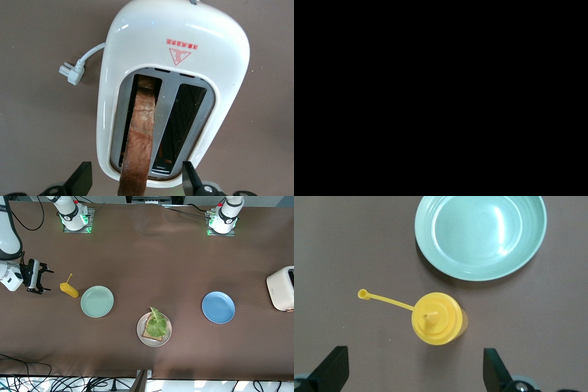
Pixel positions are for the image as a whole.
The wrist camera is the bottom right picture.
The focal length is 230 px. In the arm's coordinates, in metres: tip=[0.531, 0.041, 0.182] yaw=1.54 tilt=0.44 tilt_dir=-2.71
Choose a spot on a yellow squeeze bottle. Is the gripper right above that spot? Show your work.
Yellow squeeze bottle: pixel (436, 318)
Where the gripper would land: (450, 342)
Error right in the image ≈ 0.008 m, ignoring height (the point only appears left of the landing spot because of the viewpoint)
Error up in the image ≈ 0.026 m
Image right, in the arm's axes = (cos(yaw), sin(yaw)) = (cos(1.54), sin(1.54)) = (0.031, 1.000)
Image up, in the arm's axes = (-sin(yaw), cos(yaw)) = (-1.000, 0.031)
Move = error right × image right + error up × image up = 0.008 × (0.031, 1.000) + 0.026 × (-1.000, 0.031) = (-0.026, 0.009) m
New position = tip + move = (0.531, 0.041) + (-0.026, 0.009) = (0.505, 0.050) m
Length of the move = √((-0.026)² + 0.009²) = 0.028 m
Lined up (within 0.02 m)? 0.028 ≥ 0.02, so no
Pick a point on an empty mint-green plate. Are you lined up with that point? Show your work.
Empty mint-green plate: pixel (481, 221)
Where the gripper would land: (450, 342)
Error right in the image ≈ 0.057 m
Error up in the image ≈ 0.187 m
Image right, in the arm's axes = (cos(yaw), sin(yaw)) = (cos(1.54), sin(1.54)) = (0.031, 1.000)
Image up, in the arm's axes = (-sin(yaw), cos(yaw)) = (-1.000, 0.031)
Move = error right × image right + error up × image up = 0.057 × (0.031, 1.000) + 0.187 × (-1.000, 0.031) = (-0.185, 0.063) m
New position = tip + move = (0.531, 0.041) + (-0.185, 0.063) = (0.346, 0.104) m
Length of the move = √((-0.185)² + 0.063²) = 0.195 m
Lined up (within 0.02 m)? 0.195 ≥ 0.02, so no
